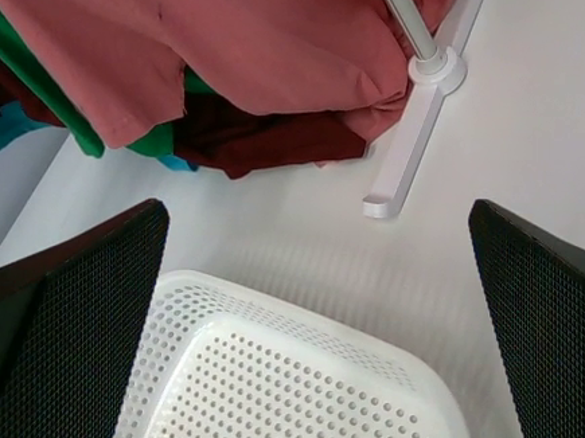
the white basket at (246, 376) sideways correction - left: 0.072 meters
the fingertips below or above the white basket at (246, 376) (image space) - above
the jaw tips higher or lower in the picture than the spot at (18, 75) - lower
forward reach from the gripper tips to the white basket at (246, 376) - 0.060 meters
